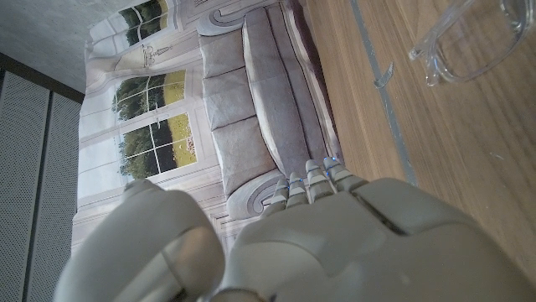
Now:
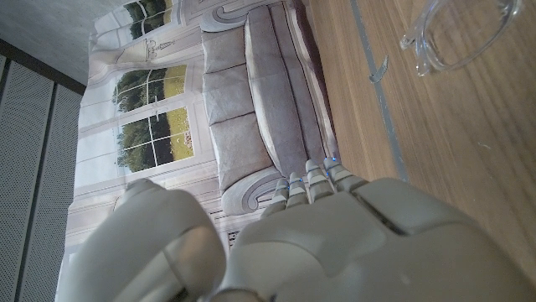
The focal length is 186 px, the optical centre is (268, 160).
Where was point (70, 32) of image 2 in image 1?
[65, 39]
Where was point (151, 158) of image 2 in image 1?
[154, 165]
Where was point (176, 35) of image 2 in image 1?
[173, 40]
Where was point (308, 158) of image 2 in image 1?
[311, 159]
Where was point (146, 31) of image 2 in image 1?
[142, 37]
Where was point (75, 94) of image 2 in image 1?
[73, 102]
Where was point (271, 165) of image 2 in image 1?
[275, 168]
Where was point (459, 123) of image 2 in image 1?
[470, 133]
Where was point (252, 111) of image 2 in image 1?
[254, 115]
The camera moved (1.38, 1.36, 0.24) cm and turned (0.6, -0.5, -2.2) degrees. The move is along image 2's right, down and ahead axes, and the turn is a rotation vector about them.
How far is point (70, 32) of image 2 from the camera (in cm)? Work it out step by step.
Match in image 1: (65, 39)
Lens distortion: small, but non-square pixels can throw off triangulation
Depth by eye: about 97.6 cm
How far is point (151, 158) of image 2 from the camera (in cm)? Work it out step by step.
Match in image 1: (154, 165)
Lens distortion: small
Corrected for the turn = (154, 165) rotated by (-0.6, 0.5, 2.2) degrees = (156, 163)
Parallax in x = 156 - 151 = 5 px, too small to triangulate
Depth by eye: about 58.0 cm
